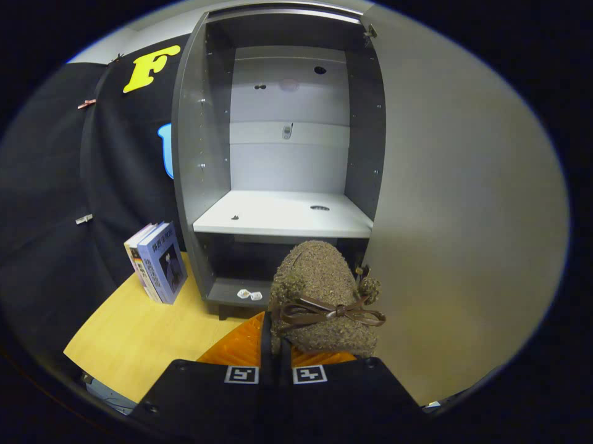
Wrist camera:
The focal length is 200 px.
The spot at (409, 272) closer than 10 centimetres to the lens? No
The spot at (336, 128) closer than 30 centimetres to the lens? No
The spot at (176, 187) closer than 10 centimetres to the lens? No
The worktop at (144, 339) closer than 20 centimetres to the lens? No
